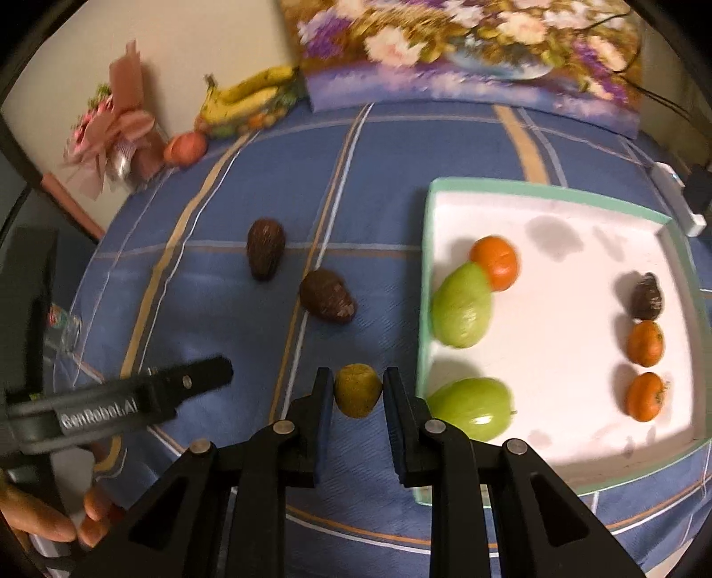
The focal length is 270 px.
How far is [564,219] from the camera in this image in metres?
0.187

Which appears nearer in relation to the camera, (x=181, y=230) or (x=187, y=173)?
(x=181, y=230)

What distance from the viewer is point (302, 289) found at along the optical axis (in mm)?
192

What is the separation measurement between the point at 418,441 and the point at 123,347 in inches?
14.44

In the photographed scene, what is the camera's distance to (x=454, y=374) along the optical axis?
16.3 centimetres

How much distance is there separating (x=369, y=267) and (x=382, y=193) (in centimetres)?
8.4

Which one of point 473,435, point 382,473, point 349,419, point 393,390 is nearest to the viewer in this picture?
point 393,390

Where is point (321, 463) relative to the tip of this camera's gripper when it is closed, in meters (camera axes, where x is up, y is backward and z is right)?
(-0.012, 0.056, -0.011)

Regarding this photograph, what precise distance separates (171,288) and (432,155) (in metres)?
0.330

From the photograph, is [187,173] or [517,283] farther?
[187,173]

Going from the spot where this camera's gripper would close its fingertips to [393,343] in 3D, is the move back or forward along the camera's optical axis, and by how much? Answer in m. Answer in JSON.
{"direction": "forward", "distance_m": 0.055}

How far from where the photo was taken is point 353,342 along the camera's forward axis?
0.192m

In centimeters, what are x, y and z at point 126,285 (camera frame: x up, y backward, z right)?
(3.0, -30.7, -34.7)

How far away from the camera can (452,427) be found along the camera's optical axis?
0.076m

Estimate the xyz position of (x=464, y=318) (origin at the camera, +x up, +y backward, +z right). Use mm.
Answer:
(-7, -145, 62)

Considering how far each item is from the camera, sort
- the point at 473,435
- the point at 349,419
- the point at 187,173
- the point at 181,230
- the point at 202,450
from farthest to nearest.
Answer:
the point at 187,173 > the point at 181,230 > the point at 349,419 > the point at 473,435 > the point at 202,450

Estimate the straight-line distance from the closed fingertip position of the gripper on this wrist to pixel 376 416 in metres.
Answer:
0.052

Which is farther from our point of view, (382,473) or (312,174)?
(312,174)

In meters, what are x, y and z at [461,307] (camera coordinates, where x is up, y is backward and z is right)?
(-0.001, -0.146, 0.060)

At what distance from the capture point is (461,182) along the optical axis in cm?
19.6

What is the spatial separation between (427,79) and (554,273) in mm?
336

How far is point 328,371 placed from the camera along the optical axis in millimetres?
117

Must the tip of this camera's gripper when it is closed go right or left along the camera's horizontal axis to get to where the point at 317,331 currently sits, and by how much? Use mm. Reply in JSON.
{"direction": "left", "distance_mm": 28}

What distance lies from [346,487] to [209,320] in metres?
0.187

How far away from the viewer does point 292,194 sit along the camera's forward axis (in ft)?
0.908

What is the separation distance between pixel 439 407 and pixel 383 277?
11.0 cm

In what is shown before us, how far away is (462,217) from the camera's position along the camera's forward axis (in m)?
0.212
